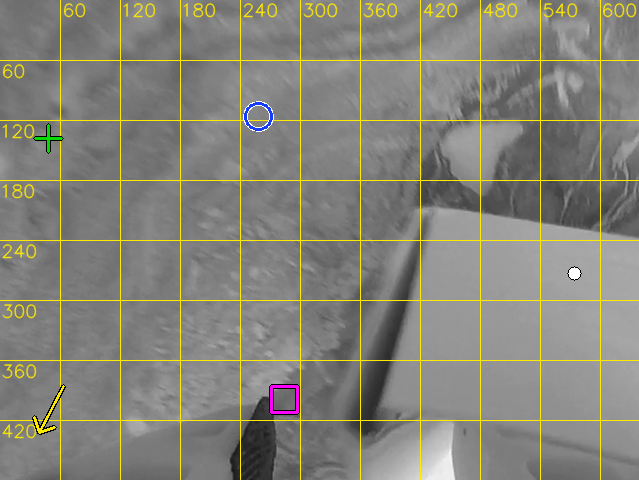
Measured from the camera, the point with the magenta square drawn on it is 19 centimetres away.
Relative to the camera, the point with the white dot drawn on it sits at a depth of 8 centimetres.
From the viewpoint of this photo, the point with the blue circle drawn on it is 15 centimetres away.
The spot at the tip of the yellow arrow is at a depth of 24 centimetres.
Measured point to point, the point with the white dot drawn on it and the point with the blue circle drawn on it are 10 centimetres apart.
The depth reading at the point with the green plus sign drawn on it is 18 centimetres.
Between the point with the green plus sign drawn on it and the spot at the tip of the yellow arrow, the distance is 14 centimetres.
